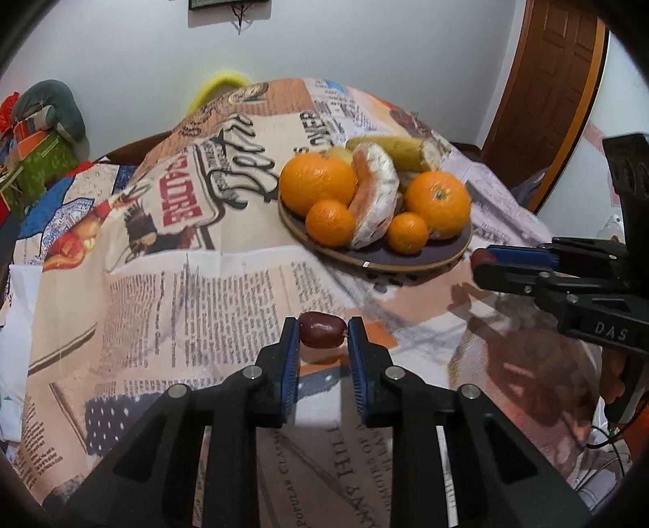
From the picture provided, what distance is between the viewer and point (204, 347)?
130 millimetres

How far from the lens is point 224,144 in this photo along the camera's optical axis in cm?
30.2

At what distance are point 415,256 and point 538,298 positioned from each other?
4.33 inches

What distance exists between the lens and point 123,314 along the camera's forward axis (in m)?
0.133

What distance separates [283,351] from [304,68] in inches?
57.51

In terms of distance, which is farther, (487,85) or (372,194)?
(487,85)

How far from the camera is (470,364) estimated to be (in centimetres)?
13.8

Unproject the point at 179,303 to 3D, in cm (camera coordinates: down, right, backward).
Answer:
(2.6, -9.4, -14.3)

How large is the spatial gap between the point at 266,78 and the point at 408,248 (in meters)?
1.345

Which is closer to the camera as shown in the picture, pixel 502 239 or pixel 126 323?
pixel 126 323

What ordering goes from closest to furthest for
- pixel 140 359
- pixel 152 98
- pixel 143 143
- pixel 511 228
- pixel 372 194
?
pixel 140 359 → pixel 372 194 → pixel 511 228 → pixel 143 143 → pixel 152 98

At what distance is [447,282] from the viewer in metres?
0.186

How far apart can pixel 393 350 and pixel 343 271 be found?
0.069 m

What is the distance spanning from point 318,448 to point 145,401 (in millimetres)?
99

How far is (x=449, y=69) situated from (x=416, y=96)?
1.212ft

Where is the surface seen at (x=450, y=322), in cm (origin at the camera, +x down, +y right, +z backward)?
(4.2, 9.1, -16.2)

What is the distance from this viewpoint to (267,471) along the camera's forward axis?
0.295 ft

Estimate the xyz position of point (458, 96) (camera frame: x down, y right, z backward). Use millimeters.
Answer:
(-1293, 1034, -1408)

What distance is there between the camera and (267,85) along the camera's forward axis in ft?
1.440

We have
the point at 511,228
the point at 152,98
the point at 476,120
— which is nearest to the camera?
the point at 511,228

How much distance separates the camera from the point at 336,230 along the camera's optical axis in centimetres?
17.2

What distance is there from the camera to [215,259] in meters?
0.174
